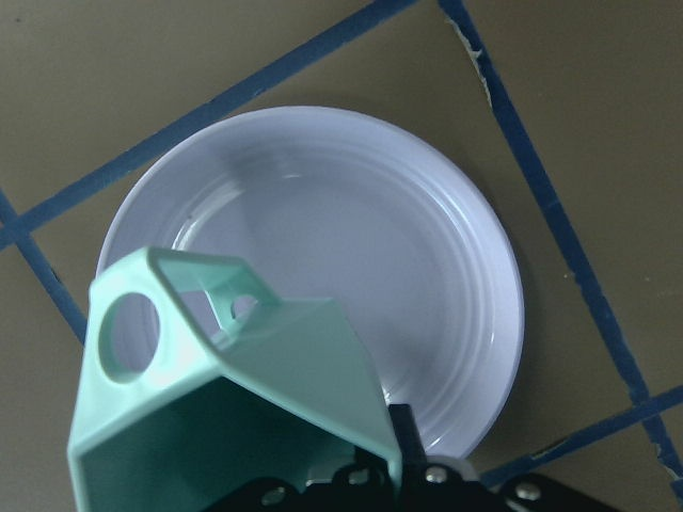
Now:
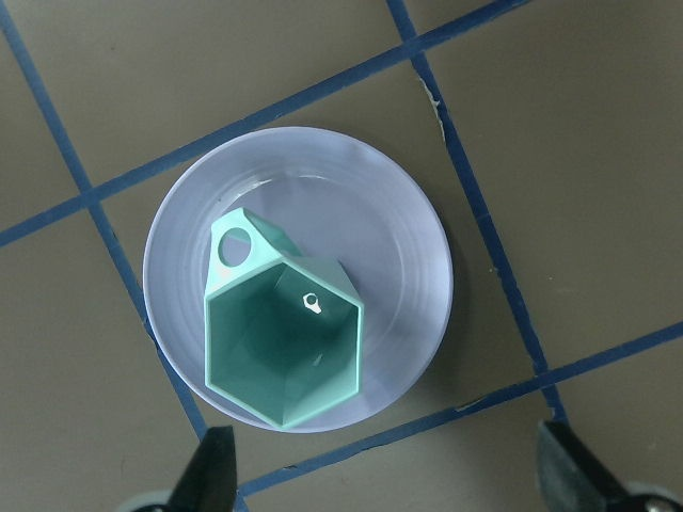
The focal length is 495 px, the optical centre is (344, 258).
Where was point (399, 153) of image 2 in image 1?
[429, 128]
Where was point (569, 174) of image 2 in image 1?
[667, 135]
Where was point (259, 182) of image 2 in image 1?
[241, 189]
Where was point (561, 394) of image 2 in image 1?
[668, 425]
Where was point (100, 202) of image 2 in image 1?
[31, 233]
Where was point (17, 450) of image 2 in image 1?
out of view
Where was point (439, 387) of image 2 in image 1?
[506, 433]
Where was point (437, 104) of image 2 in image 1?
[477, 55]
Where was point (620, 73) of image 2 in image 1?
out of view
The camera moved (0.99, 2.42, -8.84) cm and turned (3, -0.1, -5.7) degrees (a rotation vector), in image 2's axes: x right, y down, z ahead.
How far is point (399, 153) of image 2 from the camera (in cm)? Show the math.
Match in image 1: (429, 128)
Lens distortion: small
Corrected for the turn = (429, 128) rotated by (-3, 0.1, 5.7) degrees = (440, 164)
Parallax in x = 440 - 399 = 41 px
Pixels from centre = 440 - 344 = 96 px
Depth = (focal length * move right - pixels from centre * move ahead) / parallax = (495 * 0.99 - 96 * (-8.84)) / 41 = (490.05 - (-848.64)) / 41 = 1338.69 / 41 = 32.7 cm
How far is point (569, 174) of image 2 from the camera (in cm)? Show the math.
Match in image 1: (667, 135)
Lens distortion: small
Corrected for the turn = (667, 135) rotated by (-3, 0.1, 5.7) degrees = (674, 194)
Parallax in x = 674 - 569 = 105 px
Pixels from centre = 674 - 344 = 330 px
Depth = (focal length * move right - pixels from centre * move ahead) / parallax = (495 * 0.99 - 330 * (-8.84)) / 105 = (490.05 - (-2917.2)) / 105 = 3407.25 / 105 = 32.5 cm
